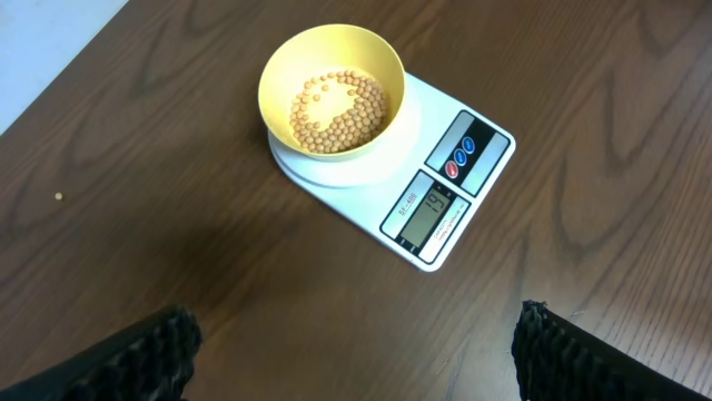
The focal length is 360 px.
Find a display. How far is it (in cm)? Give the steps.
Location: (436, 202)
Opposite edges: (409, 241), (441, 194)
Size in pixels = √((441 − 409)² + (241 − 194)²) = 57 px
Physical size ≈ 5.1 cm
Distance = focal length × physical size ÷ size in pixels = 360 × 5.1 ÷ 57 = 32.2 cm
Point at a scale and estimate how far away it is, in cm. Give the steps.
Location: (408, 189)
Opposite edges: (344, 216), (431, 85)
Size in pixels = √((431 − 344)² + (216 − 85)²) = 157 px
Physical size ≈ 15.2 cm
Distance = focal length × physical size ÷ size in pixels = 360 × 15.2 ÷ 157 = 34.9 cm
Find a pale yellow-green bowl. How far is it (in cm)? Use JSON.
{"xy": [332, 48], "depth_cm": 32.0}
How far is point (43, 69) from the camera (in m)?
0.41
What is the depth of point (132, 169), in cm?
37.4
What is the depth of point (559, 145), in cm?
34.6
